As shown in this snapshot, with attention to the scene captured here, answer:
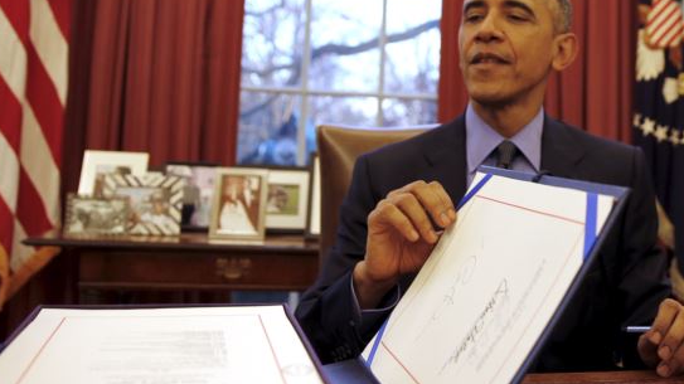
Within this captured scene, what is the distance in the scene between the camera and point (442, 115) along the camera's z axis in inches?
119

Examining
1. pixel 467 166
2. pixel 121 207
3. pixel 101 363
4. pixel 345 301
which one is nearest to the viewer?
pixel 101 363

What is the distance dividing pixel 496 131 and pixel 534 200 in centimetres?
91

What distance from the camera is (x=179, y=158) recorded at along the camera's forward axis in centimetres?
298

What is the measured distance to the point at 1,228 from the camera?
2726mm

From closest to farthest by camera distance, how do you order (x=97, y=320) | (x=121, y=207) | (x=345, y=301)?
(x=97, y=320), (x=345, y=301), (x=121, y=207)

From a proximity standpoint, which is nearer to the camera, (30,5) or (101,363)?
(101,363)

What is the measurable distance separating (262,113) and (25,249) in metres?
1.02

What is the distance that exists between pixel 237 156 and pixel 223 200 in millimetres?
627

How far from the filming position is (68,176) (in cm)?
302

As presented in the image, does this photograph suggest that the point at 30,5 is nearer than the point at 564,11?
No

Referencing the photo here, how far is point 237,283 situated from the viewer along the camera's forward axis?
243 centimetres

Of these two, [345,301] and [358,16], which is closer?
[345,301]

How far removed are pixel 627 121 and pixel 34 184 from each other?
2246 mm

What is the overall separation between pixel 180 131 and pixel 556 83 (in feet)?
4.91

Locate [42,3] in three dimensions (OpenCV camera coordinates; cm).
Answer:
(-106, -68, 281)

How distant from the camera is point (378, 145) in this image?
1.91 m

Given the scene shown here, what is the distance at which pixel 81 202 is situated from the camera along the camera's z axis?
2.54 meters

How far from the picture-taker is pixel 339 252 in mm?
1431

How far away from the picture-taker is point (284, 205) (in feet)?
8.96

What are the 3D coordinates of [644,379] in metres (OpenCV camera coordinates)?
(0.36, 0.23, 0.87)

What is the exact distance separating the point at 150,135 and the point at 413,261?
227 cm

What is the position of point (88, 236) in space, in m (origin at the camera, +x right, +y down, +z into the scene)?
(-0.77, 0.13, 2.49)
